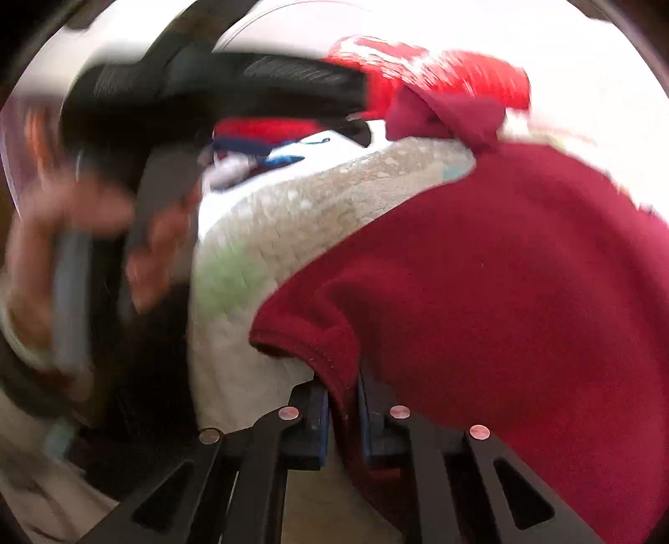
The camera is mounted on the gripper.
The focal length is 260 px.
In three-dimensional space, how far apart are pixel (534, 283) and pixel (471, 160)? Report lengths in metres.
Roughly 0.193 m.
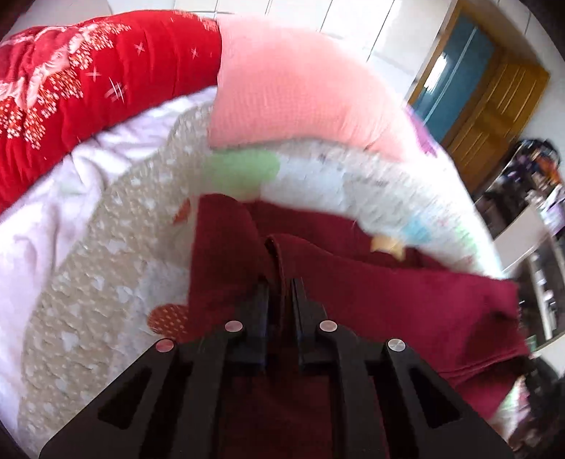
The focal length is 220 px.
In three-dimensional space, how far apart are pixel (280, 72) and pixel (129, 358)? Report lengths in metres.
Roughly 0.324 m.
